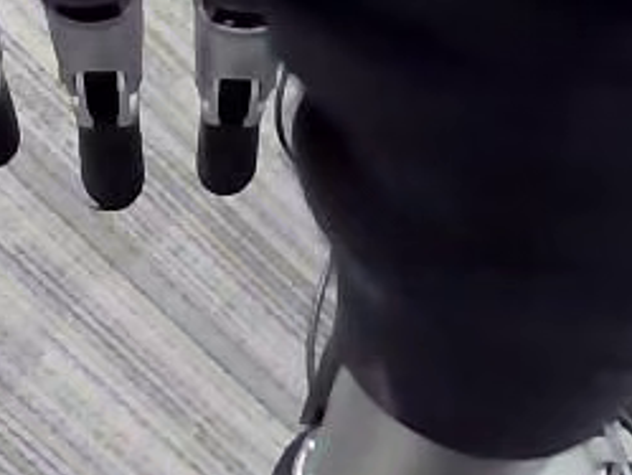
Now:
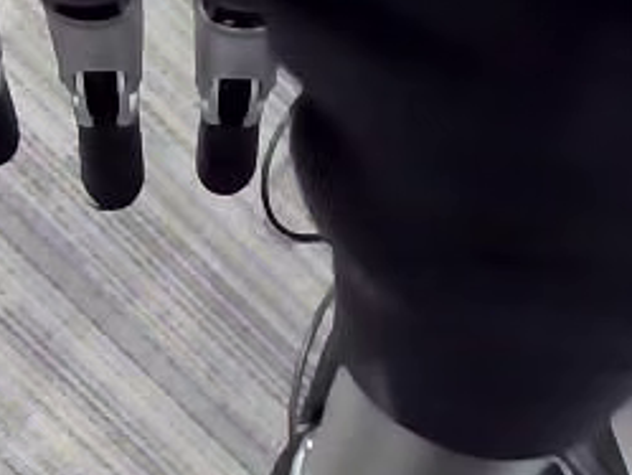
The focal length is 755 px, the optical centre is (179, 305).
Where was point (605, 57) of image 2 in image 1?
on the gripper
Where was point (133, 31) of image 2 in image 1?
on the gripper
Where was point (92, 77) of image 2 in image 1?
on the gripper
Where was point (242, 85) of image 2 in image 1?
on the gripper
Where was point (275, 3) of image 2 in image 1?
on the gripper
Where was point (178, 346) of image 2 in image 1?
[194, 282]
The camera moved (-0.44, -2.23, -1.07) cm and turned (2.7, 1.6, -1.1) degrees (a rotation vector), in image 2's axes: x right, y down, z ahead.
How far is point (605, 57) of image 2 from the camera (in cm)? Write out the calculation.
Match in image 1: it moves with the camera, so can't triangulate
Depth ~ 4.8 cm
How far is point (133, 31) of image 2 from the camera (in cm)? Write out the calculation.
Match in image 1: it moves with the camera, so can't triangulate
Depth ~ 14.7 cm
